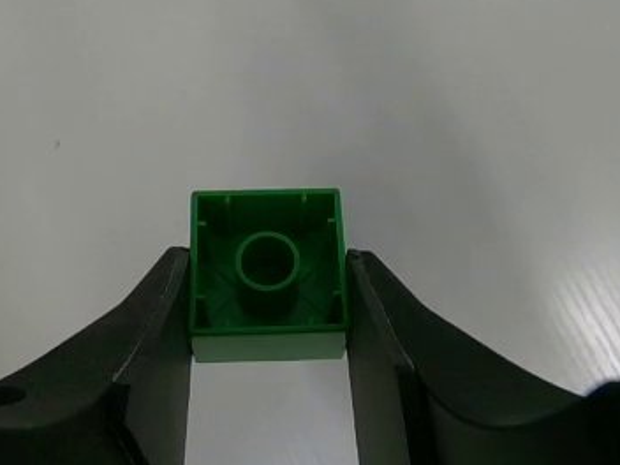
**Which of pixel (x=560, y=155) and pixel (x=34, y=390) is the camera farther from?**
pixel (x=560, y=155)

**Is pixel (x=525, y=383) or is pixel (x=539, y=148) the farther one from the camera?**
pixel (x=539, y=148)

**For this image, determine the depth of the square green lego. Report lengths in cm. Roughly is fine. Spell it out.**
fifteen centimetres

